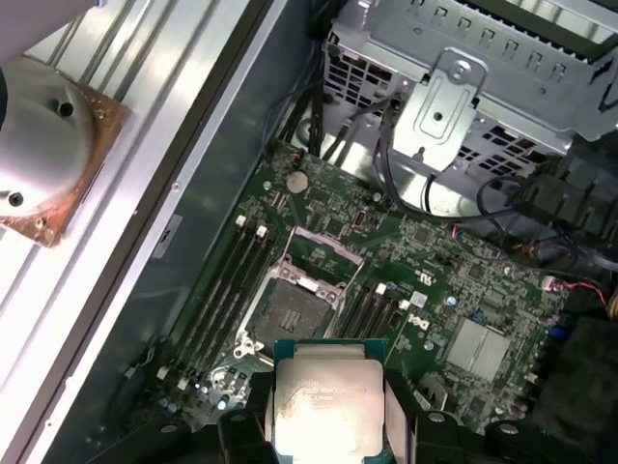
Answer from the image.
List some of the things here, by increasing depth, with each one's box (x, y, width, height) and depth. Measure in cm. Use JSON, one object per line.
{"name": "black cable", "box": [553, 225, 65, 47], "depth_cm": 26.4}
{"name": "silver metal bracket", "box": [392, 50, 94, 122], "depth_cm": 27.6}
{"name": "black cable", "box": [374, 104, 143, 119], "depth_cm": 29.6}
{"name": "black RAM slot", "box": [369, 298, 29, 40], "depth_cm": 33.6}
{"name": "black RAM slot", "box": [358, 296, 32, 42], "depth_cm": 33.7}
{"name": "black RAM slot", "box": [346, 293, 35, 45], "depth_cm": 33.8}
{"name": "black RAM slot", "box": [335, 286, 35, 52], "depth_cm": 33.8}
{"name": "black RAM slot", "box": [174, 228, 69, 132], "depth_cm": 34.1}
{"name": "black RAM slot", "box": [200, 241, 73, 131], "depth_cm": 34.3}
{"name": "black RAM slot", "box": [195, 237, 69, 130], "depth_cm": 34.4}
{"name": "black RAM slot", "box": [185, 229, 68, 134], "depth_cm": 34.5}
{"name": "green motherboard", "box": [151, 145, 415, 287], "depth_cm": 34.8}
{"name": "copper mounting plate", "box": [0, 82, 128, 165], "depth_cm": 36.1}
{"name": "black cable", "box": [308, 59, 16, 99], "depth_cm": 36.7}
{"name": "black cable", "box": [323, 99, 68, 62], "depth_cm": 37.1}

